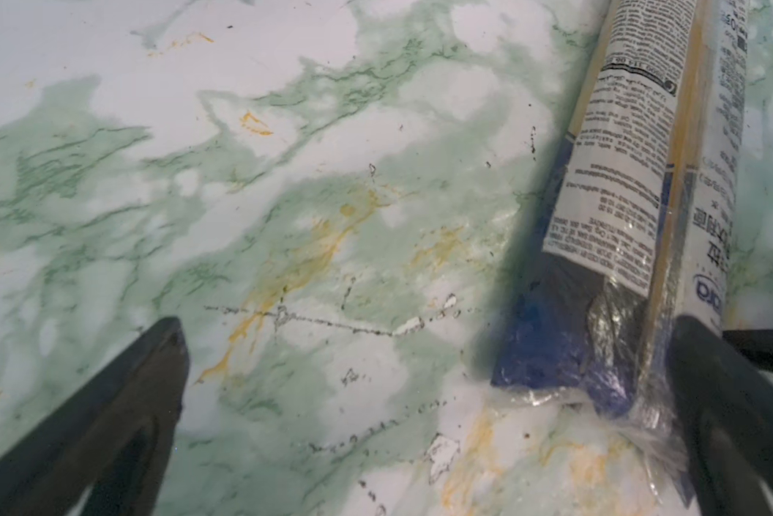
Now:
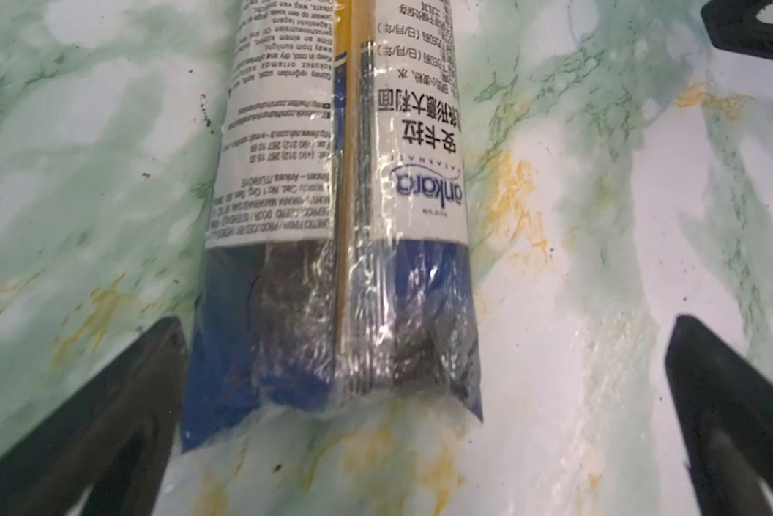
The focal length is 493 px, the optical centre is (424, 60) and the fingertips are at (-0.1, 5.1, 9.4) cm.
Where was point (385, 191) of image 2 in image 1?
[690, 287]
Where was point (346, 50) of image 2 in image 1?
[675, 163]
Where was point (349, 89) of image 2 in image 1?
[673, 194]
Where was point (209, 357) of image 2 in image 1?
[547, 333]
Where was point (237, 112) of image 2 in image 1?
[589, 165]
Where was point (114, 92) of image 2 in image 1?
[481, 92]
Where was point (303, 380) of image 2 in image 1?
[612, 392]
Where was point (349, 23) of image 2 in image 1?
[680, 144]
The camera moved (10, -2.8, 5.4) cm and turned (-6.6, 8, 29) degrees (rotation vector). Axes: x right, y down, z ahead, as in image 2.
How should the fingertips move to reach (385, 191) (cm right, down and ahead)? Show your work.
Same point in image 1: (690, 287)
Lens distortion: small
With the camera's turn undone = (690, 287) rotated by (6.6, -8, -29) degrees = (657, 87)
Parallax in x = 657 − 385 = 272 px
Pixels from centre = 657 − 424 = 233 px
Depth = (focal length × move right − pixels from centre × move ahead) / parallax = (493 × 10 − 233 × 5.4) / 272 = (4930 − 1258.2) / 272 = 3671.8 / 272 = 13.5 cm
Right of the camera ≈ -1.1 cm
Down from the camera ≈ 3.4 cm
From the fingertips = (right, down, depth) − fingertips = (-1.1, 3.4, 13.5) − (-0.1, 5.1, 9.4) = (-1.0, -1.7, 4.1) cm
If I closed now, would that point be between the fingertips? no
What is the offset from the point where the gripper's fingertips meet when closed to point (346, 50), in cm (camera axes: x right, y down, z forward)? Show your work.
Same point in image 1: (675, 163)
Lens distortion: small
With the camera's turn undone = (675, 163) rotated by (6.6, -8, -29) degrees = (599, -6)
Parallax in x = 599 − 346 = 253 px
Pixels from centre = 599 − 424 = 175 px
Depth = (focal length × move right − pixels from centre × move ahead) / parallax = (493 × 10 − 175 × 5.4) / 253 = (4930 − 945) / 253 = 3985 / 253 = 15.8 cm
Right of the camera = (x − centre x) × depth / focal length = (346 − 424) × 15.8 / 493 = -2.5 cm
Down from the camera = (y − centre y) × depth / focal length = (50 − 60) × 15.8 / 493 = -0.3 cm
From the fingertips = (right, down, depth) − fingertips = (-2.5, -0.3, 15.8) − (-0.1, 5.1, 9.4) = (-2.4, -5.4, 6.4) cm
If I closed now, would that point be between the fingertips? no
